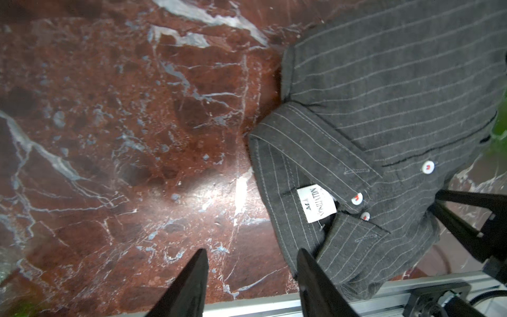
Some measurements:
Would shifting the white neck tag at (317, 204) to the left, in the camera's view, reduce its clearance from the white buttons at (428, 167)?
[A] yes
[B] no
B

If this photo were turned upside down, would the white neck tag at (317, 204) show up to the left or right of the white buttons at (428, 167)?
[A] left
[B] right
B

